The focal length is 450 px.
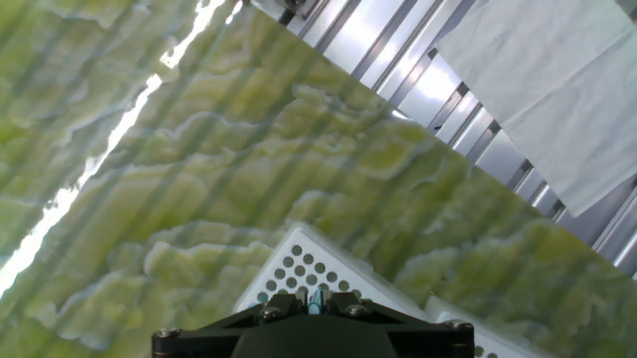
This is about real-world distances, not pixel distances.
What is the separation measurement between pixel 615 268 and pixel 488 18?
0.232m

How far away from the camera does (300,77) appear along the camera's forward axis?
0.391 meters

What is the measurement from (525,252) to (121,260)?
0.342 meters

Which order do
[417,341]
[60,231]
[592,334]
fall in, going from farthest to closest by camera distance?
[60,231] > [592,334] > [417,341]

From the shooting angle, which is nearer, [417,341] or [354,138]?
[417,341]

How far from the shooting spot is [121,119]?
399 millimetres

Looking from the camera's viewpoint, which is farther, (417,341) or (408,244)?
(408,244)

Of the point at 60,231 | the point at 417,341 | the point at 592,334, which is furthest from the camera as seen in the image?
the point at 60,231

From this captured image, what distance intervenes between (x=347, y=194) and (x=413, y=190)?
0.182 feet

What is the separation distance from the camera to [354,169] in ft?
1.262

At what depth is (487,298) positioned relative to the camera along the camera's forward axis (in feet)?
1.222

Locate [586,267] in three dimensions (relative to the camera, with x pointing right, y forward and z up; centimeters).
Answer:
(21.6, 36.9, -7.5)

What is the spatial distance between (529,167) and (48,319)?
0.433 metres

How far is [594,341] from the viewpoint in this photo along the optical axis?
1.199ft

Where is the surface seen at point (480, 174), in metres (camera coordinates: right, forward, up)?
(0.133, 0.378, 0.000)

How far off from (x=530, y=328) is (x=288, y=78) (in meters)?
0.291

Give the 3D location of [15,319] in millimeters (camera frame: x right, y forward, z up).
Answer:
(-270, 397, -128)

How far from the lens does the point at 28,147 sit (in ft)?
1.323

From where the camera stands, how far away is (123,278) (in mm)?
393

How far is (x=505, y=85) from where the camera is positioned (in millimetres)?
380

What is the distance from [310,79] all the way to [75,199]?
0.762ft

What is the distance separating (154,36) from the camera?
401 mm
